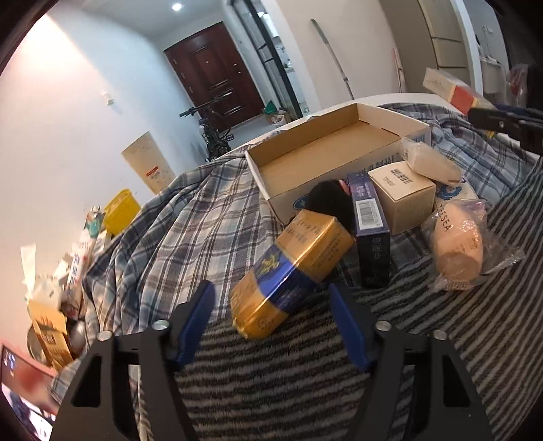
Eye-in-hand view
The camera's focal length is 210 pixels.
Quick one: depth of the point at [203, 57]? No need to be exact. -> Looks like 283 cm.
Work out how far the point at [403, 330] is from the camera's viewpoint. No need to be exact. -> The point at [403, 330] sits about 9 cm away.
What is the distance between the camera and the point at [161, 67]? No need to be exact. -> I'd say 213 cm.
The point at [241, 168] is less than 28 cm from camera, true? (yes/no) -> no
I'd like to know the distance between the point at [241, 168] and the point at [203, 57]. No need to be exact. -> I get 398 cm.
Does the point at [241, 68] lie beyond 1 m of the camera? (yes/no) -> yes
